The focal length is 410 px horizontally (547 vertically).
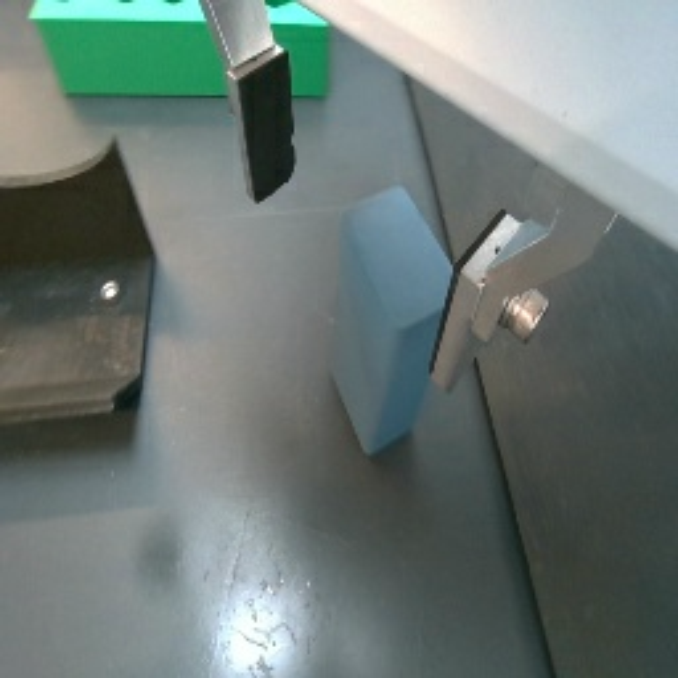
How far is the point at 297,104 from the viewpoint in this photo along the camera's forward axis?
36.3 cm

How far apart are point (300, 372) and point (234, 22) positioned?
0.520 feet

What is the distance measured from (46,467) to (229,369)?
106 mm

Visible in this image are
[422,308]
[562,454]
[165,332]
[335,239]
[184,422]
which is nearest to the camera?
[422,308]

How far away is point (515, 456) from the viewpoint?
0.737 feet

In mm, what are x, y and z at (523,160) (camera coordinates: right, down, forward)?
(124, -87, 265)

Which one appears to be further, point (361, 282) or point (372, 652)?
point (372, 652)

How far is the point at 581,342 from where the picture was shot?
0.214 meters

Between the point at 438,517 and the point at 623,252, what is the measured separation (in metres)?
0.140

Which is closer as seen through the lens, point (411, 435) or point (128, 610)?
point (128, 610)

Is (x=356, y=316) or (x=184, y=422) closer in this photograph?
(x=356, y=316)

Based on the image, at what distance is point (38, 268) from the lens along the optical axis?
0.270m

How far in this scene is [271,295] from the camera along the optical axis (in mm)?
279

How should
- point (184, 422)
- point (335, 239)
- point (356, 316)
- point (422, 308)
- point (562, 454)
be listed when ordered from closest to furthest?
point (422, 308) → point (356, 316) → point (562, 454) → point (184, 422) → point (335, 239)

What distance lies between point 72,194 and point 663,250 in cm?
31.5

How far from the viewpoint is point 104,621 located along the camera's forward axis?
0.197 metres

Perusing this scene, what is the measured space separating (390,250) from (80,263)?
0.718 feet

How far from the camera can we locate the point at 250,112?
0.453 ft

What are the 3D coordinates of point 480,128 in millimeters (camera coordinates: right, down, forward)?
(108, -114, 298)

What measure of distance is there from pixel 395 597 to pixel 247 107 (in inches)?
7.14

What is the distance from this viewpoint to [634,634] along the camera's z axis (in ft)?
0.563

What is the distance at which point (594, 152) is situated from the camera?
61 millimetres

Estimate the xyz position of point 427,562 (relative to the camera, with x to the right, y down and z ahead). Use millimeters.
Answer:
(50, 88, 215)
